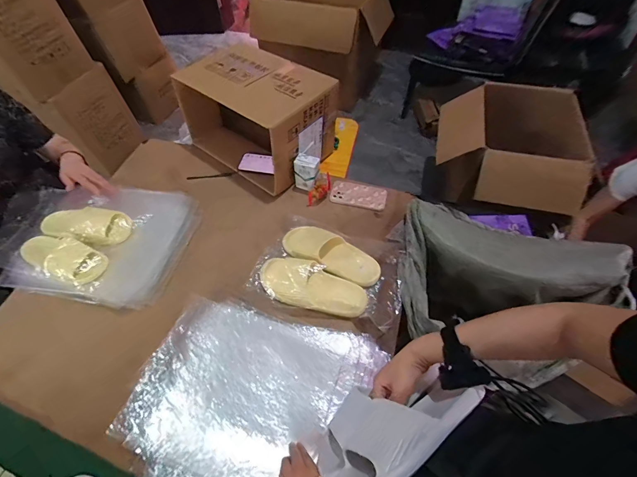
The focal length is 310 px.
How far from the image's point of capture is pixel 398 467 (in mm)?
395

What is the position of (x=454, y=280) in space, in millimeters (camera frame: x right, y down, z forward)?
(339, 106, 799)

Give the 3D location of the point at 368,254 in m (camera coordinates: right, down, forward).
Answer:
(0.125, 0.040, 0.793)

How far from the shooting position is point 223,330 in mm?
679

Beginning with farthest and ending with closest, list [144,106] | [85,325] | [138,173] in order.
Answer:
[144,106] > [138,173] > [85,325]

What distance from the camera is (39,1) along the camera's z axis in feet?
3.981

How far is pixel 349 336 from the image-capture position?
67.7 cm

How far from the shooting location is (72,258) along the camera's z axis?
29.29 inches

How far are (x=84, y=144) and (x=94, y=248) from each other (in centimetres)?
110.3

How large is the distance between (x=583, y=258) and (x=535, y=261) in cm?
10.8

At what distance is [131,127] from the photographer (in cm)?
174.0

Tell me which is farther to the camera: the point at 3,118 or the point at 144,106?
the point at 144,106

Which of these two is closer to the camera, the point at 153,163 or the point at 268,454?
the point at 268,454

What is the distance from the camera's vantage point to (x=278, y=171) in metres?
0.823

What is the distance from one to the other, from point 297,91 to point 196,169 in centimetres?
40.3

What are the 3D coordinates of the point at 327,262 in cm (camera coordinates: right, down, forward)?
(2.0, 5.7, 75.9)

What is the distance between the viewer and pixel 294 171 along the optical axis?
2.832 feet

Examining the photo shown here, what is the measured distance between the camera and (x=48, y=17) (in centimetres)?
125.9

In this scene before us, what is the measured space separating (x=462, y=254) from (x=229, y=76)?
746mm

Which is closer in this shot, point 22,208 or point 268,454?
point 268,454

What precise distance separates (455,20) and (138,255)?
1976 mm

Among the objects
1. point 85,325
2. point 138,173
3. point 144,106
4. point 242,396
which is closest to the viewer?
point 242,396

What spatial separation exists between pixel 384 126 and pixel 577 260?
132.2 centimetres
